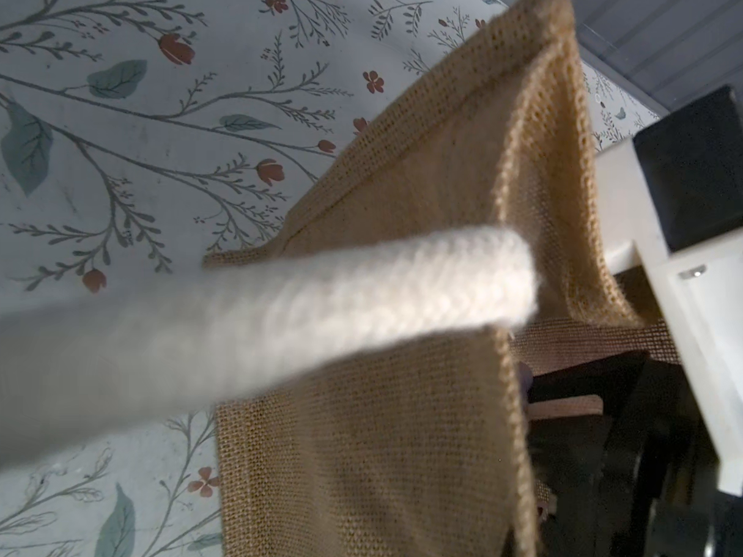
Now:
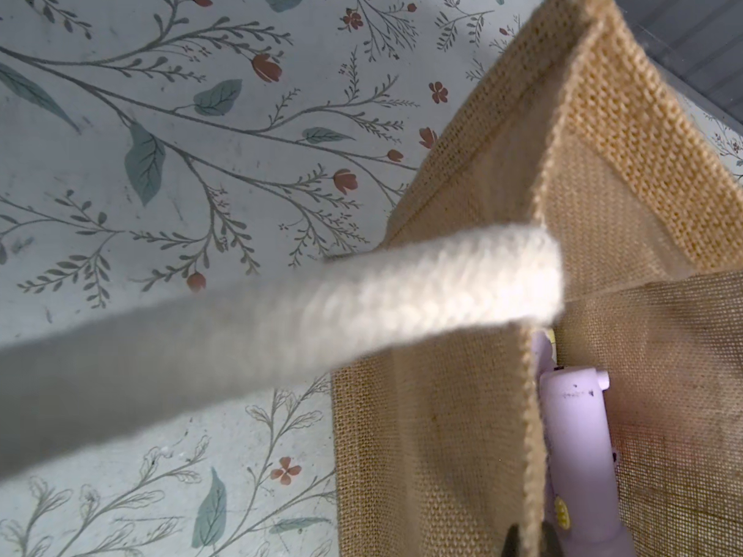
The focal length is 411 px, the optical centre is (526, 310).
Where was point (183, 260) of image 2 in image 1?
[78, 256]
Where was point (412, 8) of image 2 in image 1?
out of view
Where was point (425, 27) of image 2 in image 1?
[358, 14]
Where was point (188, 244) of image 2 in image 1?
[83, 239]
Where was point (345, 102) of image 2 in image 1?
[269, 89]
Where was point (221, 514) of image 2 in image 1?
[128, 534]
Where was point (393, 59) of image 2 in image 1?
[323, 45]
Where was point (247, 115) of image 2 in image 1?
[154, 100]
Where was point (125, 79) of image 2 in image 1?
[1, 55]
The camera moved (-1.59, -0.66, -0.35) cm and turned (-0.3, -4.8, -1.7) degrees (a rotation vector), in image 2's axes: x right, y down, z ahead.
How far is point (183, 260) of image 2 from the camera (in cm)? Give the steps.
Same point in image 1: (78, 256)
Lens distortion: small
With the camera's turn undone = (78, 256) rotated by (0.3, 4.8, 1.7) degrees = (149, 247)
Disparity in x = 149 - 183 = -34 px
Pixels from centre = 149 - 526 = -377 px
Depth = (focal length * move right - pixels from centre * move ahead) / disparity = (411 * (-1.59) - (-377) * (-0.35)) / (-34) = (-653.49 - 131.95) / (-34) = -785.44 / (-34) = 23.1 cm
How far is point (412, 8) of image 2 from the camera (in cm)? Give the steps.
Same point in image 1: out of view, so can't triangulate
Estimated depth ≈ 32.5 cm
